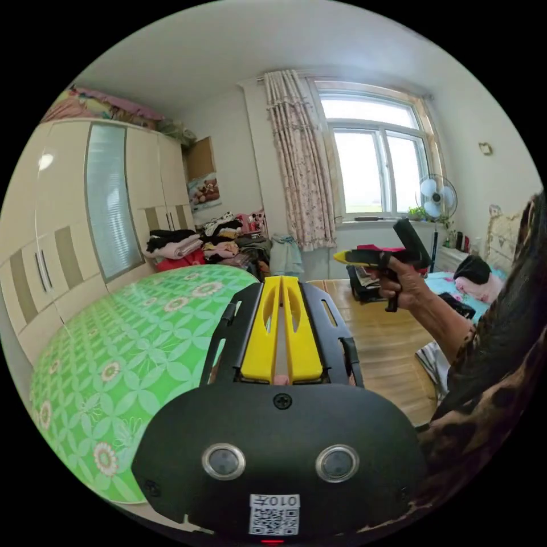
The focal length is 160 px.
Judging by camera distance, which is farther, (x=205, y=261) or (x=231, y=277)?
(x=205, y=261)

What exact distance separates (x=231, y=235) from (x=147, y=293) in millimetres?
1423

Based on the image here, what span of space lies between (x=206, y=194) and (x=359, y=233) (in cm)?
235.0

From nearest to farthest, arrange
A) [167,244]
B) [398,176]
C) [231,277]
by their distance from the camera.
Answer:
[231,277]
[167,244]
[398,176]

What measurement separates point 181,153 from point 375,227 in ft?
9.918

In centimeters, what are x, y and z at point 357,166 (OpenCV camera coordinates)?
(125.2, -172.5, 189.9)

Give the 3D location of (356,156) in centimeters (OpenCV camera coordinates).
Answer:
(124.5, -188.5, 183.0)

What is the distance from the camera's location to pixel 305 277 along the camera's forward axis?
7.195ft

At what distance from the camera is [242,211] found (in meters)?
2.236

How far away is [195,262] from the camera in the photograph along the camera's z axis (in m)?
1.593

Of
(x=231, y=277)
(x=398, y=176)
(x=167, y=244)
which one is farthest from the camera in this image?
(x=398, y=176)

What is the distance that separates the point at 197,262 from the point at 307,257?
4.565 ft

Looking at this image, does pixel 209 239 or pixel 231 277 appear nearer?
pixel 231 277

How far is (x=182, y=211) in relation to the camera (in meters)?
1.880

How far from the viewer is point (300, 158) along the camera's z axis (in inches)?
63.27

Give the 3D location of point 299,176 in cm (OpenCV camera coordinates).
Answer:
(28.7, -121.7, 166.6)

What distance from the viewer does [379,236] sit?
189.3 cm

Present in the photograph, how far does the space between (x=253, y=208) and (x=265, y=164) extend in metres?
0.663

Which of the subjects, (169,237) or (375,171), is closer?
(169,237)

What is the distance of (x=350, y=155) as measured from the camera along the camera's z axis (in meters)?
1.839

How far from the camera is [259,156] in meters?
1.803

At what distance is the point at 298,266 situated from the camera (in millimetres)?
1833

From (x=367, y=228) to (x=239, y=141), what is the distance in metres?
2.234
